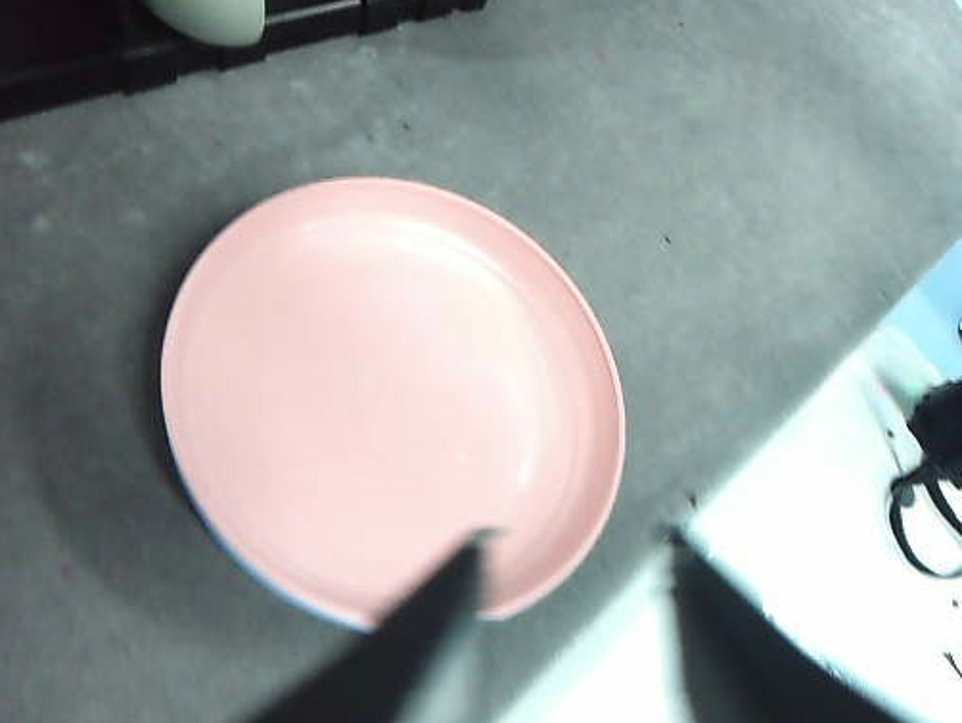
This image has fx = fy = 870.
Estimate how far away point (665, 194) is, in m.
0.544
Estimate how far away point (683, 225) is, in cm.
54.0
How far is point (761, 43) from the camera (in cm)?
66.3
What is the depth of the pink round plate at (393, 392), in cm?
38.2
